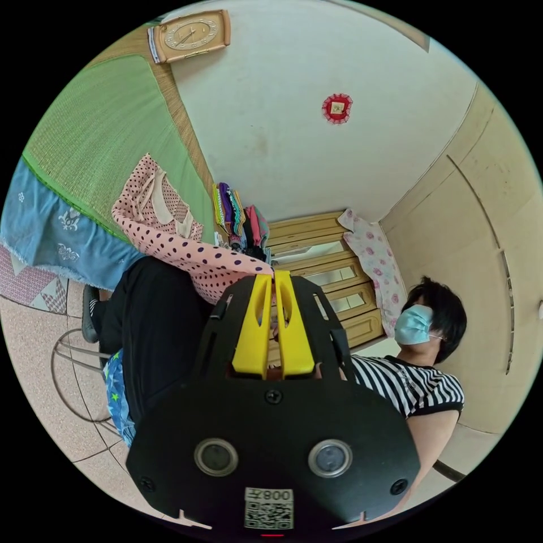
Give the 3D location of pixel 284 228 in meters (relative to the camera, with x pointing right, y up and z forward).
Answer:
(0.143, 0.722, 2.310)

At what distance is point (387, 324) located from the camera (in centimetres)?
185.0

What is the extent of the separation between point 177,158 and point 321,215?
212.9 cm

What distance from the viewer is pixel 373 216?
2.63 meters

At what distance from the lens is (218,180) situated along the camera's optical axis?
138.1 cm

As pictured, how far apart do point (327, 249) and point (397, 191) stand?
1.63 metres

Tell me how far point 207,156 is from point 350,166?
1524 millimetres

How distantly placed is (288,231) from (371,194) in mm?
1437

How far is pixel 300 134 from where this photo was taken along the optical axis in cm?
105.0

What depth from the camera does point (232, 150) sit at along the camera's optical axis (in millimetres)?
1094

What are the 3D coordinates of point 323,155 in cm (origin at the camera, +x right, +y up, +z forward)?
(49.5, 124.1, 129.8)

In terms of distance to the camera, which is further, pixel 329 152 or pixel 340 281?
pixel 340 281

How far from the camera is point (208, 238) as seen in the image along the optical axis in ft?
3.48

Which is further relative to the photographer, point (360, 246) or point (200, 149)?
point (360, 246)

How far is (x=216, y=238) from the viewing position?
1.20 m

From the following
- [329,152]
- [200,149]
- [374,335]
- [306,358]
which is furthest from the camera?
[374,335]

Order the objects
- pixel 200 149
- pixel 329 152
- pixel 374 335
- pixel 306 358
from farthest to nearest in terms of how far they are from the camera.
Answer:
pixel 374 335 → pixel 329 152 → pixel 200 149 → pixel 306 358

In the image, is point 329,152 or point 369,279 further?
point 369,279

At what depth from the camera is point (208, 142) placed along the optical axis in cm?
95.1

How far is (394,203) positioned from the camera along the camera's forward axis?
2.25 metres

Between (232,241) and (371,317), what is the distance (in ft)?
6.75

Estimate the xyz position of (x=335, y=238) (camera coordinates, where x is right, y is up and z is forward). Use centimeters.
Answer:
(89.6, 56.2, 220.2)

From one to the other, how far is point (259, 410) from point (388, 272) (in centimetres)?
254.1
